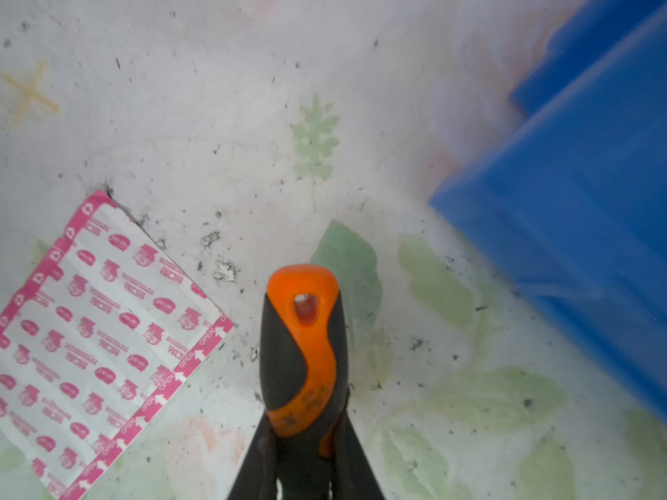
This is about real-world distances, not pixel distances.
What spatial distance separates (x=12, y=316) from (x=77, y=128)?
0.304ft

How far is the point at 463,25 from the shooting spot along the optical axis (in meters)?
0.13

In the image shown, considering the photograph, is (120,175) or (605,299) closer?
(605,299)

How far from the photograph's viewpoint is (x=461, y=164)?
0.13 meters

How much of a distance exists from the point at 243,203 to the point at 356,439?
9.8 cm

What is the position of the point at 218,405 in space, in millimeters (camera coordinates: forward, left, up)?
(125, 55, -69)

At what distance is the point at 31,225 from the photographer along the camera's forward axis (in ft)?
0.41

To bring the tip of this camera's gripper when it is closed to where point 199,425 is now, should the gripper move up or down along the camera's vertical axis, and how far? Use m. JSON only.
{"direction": "down", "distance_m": 0.025}

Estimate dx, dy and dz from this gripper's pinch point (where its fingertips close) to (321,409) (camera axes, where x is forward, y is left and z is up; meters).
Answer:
(-0.022, -0.007, 0.016)

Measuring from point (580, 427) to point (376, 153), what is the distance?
14.1 centimetres

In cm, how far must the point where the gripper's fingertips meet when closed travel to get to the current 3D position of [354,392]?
4.1

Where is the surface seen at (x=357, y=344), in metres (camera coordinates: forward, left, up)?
(0.127, -0.010, -0.040)

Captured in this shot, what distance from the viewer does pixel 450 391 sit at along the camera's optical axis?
127 millimetres

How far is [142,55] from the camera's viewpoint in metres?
0.13

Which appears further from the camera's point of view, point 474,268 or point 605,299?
point 474,268

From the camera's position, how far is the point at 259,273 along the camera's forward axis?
0.414 ft

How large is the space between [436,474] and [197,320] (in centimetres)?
12.6

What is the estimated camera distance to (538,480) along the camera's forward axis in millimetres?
128

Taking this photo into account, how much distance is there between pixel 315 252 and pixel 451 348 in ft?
0.23

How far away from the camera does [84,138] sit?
125 mm

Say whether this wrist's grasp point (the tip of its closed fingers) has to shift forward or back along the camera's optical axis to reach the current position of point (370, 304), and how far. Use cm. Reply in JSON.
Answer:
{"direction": "forward", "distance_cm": 3.5}

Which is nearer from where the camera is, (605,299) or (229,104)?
(605,299)

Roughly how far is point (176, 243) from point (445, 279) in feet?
0.41

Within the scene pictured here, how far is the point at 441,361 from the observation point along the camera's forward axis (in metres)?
0.13

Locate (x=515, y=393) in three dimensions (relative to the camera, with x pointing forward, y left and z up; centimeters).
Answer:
(12.8, -7.8, -5.8)
